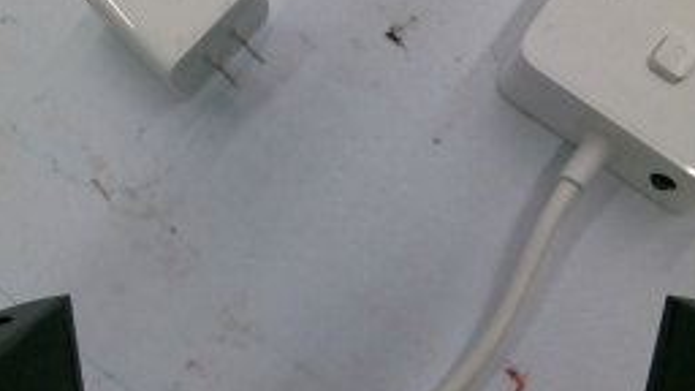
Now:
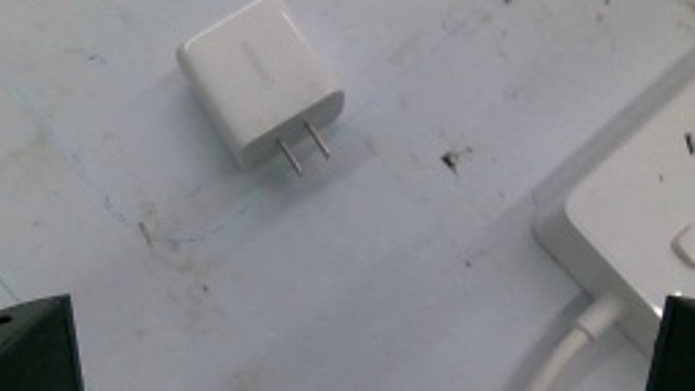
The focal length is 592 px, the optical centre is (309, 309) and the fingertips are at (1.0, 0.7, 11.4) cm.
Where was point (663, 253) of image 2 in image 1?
[641, 75]
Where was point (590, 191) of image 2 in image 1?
[547, 25]
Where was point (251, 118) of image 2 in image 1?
[171, 39]
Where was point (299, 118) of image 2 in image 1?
[221, 27]
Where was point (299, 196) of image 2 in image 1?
[246, 112]
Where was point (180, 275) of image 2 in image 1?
[145, 223]
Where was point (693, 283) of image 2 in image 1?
[678, 99]
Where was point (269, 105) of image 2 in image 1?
[185, 20]
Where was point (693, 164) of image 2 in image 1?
out of view
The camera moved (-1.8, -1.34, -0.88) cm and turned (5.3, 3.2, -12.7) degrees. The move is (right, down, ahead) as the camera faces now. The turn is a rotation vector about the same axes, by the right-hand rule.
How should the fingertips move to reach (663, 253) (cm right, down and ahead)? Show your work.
Match in image 1: (641, 75)
Lens distortion: small
Without the rotation = (641, 75) rotated by (-5.3, -3.2, 12.7) degrees = (626, 212)
Shift in y = 212 − 253 = -41 px
Pixels from centre = 212 − 309 = -97 px
Depth = (focal length × move down − pixels from centre × move ahead) / shift = (592 × (-1.34) − (-97) × (-0.88)) / (-41) = (-793.28 − 85.36) / (-41) = -878.64 / (-41) = 21.4 cm
Right of the camera = (x − centre x) × depth / focal length = (663 − 309) × 21.4 / 592 = 12.8 cm
Down from the camera = (y − centre y) × depth / focal length = (253 − 309) × 21.4 / 592 = -2.0 cm
From the fingertips = (right, down, depth) − fingertips = (12.8, -2.0, 21.4) − (1.0, 0.7, 11.4) = (11.8, -2.7, 10.0) cm
Would the fingertips close on that exact spot? no
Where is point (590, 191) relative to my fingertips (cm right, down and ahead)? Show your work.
Match in image 1: (547, 25)
Lens distortion: small
Without the rotation = (547, 25) rotated by (-5.3, -3.2, 12.7) degrees = (549, 146)
Shift in y = 146 − 191 = -45 px
Pixels from centre = 146 − 309 = -163 px
Depth = (focal length × move down − pixels from centre × move ahead) / shift = (592 × (-1.34) − (-163) × (-0.88)) / (-45) = (-793.28 − 143.44) / (-45) = -936.72 / (-45) = 20.8 cm
Right of the camera = (x − centre x) × depth / focal length = (590 − 309) × 20.8 / 592 = 9.9 cm
Down from the camera = (y − centre y) × depth / focal length = (191 − 309) × 20.8 / 592 = -4.1 cm
From the fingertips = (right, down, depth) − fingertips = (9.9, -4.1, 20.8) − (1.0, 0.7, 11.4) = (8.9, -4.8, 9.4) cm
Would the fingertips close on that exact spot? no
